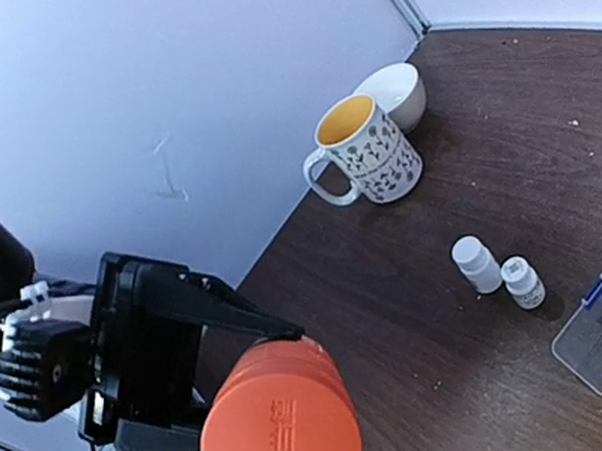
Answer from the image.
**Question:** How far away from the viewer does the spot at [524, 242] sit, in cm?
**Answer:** It's roughly 48.1 centimetres from the lens.

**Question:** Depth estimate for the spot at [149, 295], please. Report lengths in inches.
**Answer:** Depth: 9.1 inches.

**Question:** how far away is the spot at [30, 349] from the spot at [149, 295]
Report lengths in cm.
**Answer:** I'd say 7.7 centimetres.

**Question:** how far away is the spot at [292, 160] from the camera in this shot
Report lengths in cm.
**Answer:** Roughly 83.4 centimetres from the viewpoint.

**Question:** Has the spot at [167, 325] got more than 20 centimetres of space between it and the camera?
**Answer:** yep

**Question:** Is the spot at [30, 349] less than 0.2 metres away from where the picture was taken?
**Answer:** yep

